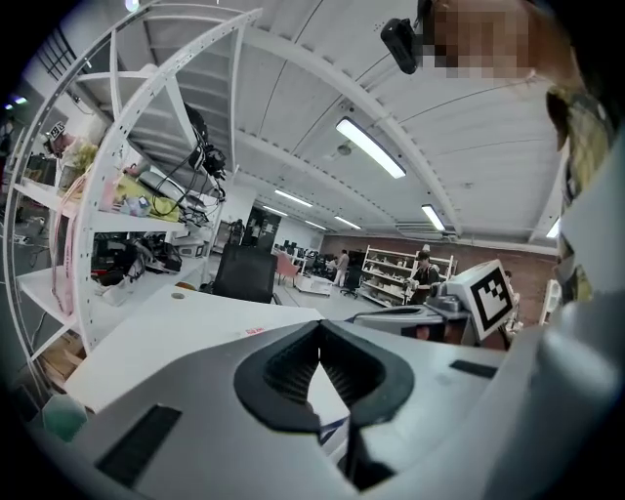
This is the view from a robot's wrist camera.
- Please verify whether the lens is less than 9 m from the surface at [252, 236]. (yes/no)
- Yes.
- is the surface at [277, 213] more distant from the lens than the surface at [416, 139]
(yes/no)
- Yes.
- Estimate how far from the lens the surface at [233, 283] is.
- Roughly 1.1 m.
